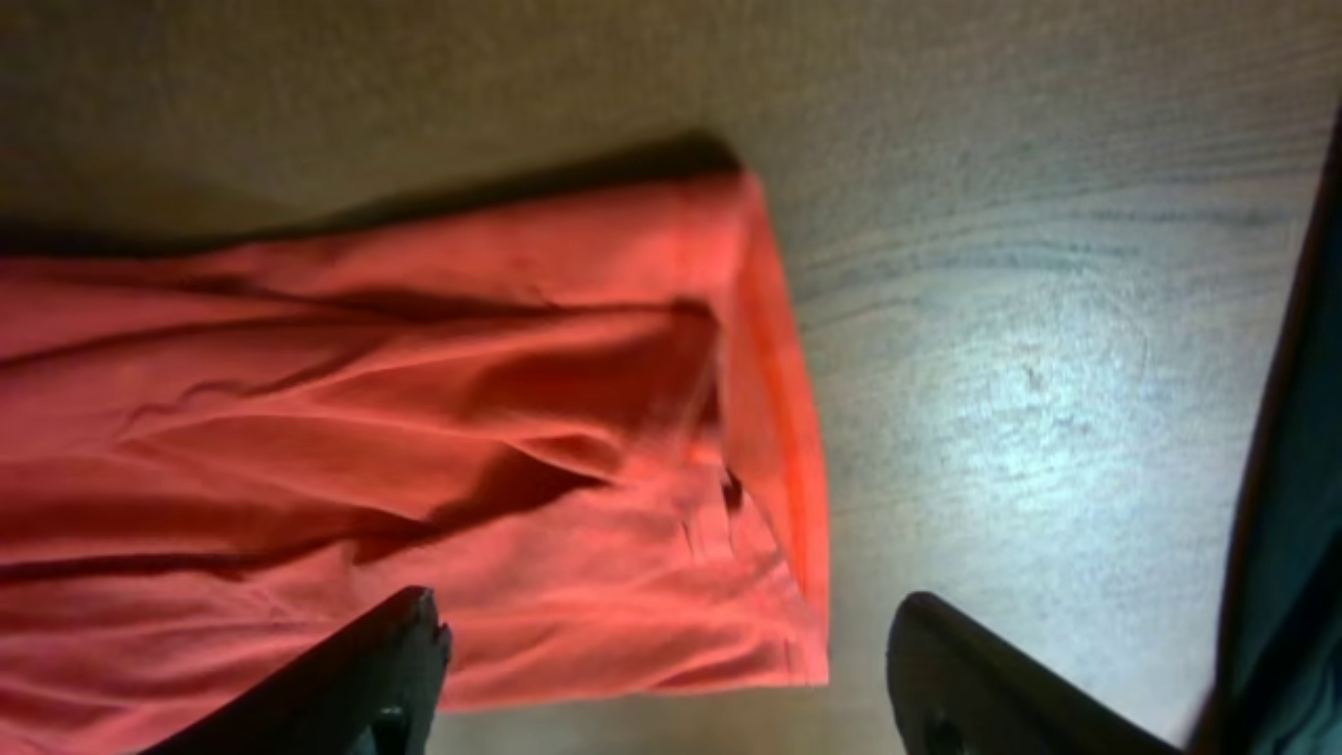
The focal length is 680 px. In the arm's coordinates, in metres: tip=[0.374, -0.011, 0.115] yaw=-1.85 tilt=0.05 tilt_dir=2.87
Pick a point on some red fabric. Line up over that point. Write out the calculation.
Red fabric: pixel (472, 405)
Where the gripper would land: (667, 309)
Offset right in the image ≈ -0.060 m
Offset up in the image ≈ -0.030 m
Image right, in the arm's axes = (cos(yaw), sin(yaw)) = (cos(-1.85), sin(-1.85)) = (-0.276, -0.961)
Image up, in the arm's axes = (-sin(yaw), cos(yaw)) = (0.961, -0.276)
Move = offset right × image right + offset up × image up = -0.060 × (-0.276, -0.961) + (-0.030) × (0.961, -0.276) = (-0.012, 0.066) m
Goal = tip + move = (0.374, -0.011) + (-0.012, 0.066) = (0.362, 0.055) m
Length of the move = √((-0.012)² + 0.066²) = 0.067 m
Lined up to begin with (within 0.02 m)? 0.067 ≥ 0.02, so no
